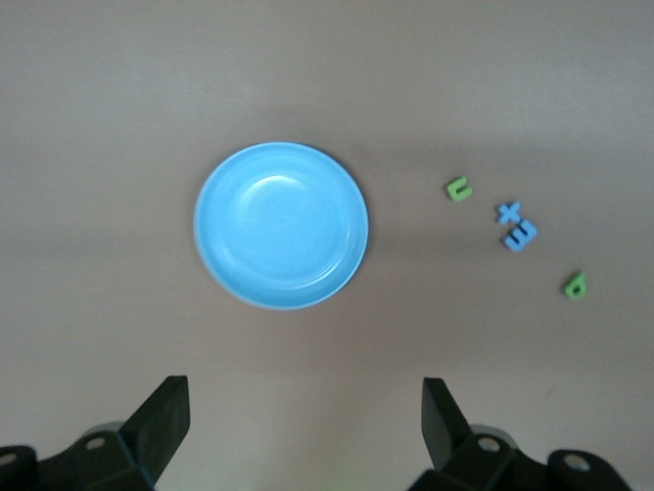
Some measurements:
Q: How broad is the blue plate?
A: 20.1 centimeters
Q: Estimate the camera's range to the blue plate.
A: 47.9 centimeters
